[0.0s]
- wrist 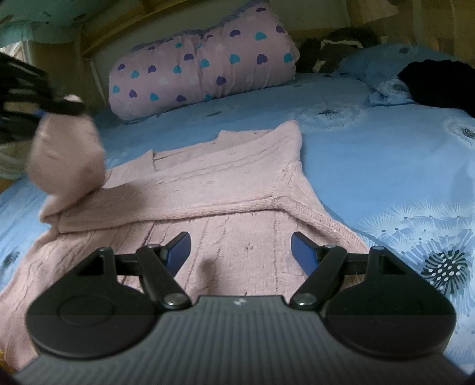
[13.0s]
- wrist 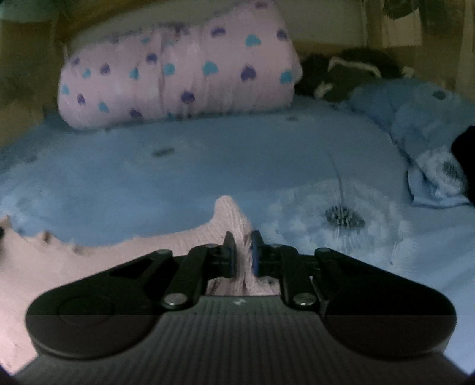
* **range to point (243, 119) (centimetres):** 59.2
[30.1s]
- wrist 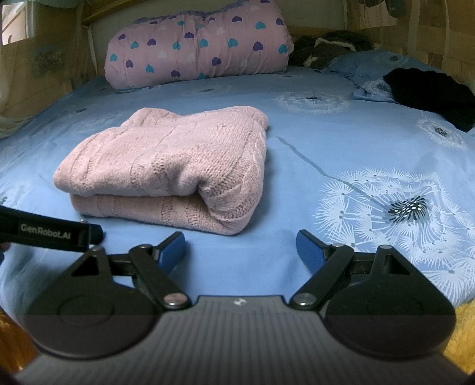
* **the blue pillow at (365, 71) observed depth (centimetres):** 62.2
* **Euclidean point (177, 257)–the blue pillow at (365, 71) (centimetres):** 82.5
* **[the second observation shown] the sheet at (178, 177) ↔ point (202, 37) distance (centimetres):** 43.4
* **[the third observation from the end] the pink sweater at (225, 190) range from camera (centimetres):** 25.3
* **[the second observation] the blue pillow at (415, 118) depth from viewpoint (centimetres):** 37.2
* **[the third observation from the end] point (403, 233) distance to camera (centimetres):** 14.5
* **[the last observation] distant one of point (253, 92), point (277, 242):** point (253, 92)
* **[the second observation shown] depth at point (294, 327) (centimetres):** 4.5
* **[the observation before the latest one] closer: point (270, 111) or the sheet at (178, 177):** sheet at (178, 177)
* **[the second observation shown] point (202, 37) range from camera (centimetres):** 51.4
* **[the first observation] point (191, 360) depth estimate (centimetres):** 3.5
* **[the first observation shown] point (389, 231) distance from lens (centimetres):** 15.3
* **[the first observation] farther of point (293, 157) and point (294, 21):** point (294, 21)
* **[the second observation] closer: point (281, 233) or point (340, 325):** point (340, 325)
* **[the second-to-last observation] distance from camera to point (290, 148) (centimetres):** 40.9
